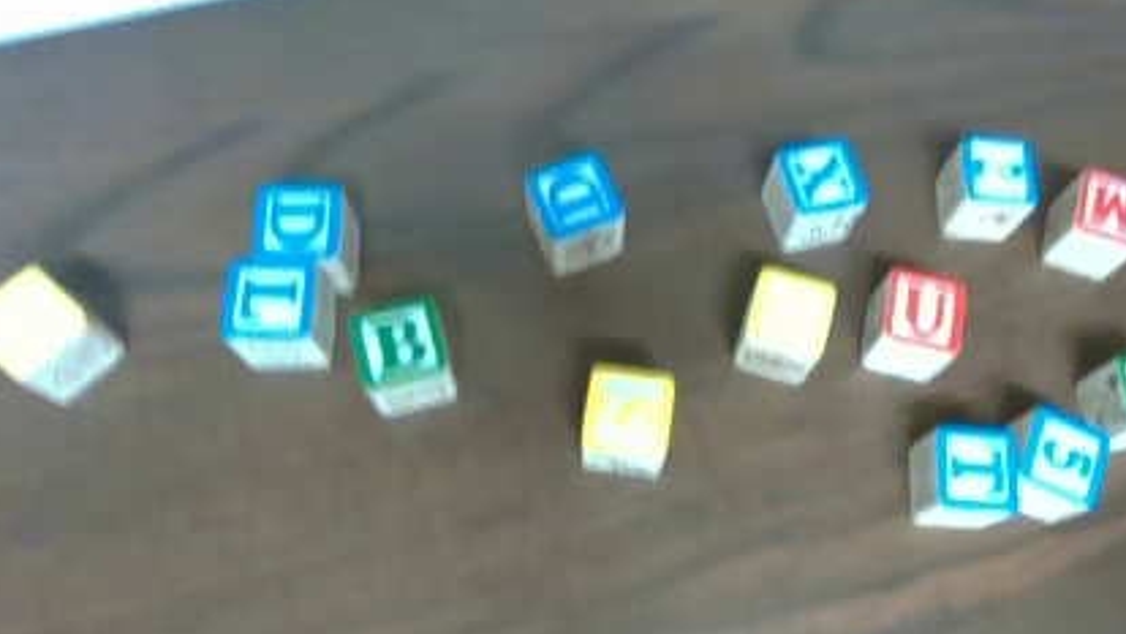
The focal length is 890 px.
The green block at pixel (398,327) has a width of 31 millimeters.
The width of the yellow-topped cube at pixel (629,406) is 30 millimeters.
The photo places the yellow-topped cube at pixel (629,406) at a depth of 312 millimeters.
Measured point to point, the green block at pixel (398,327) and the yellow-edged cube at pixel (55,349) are 114 millimeters apart.
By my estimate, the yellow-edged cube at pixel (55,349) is 297 millimeters from the camera.
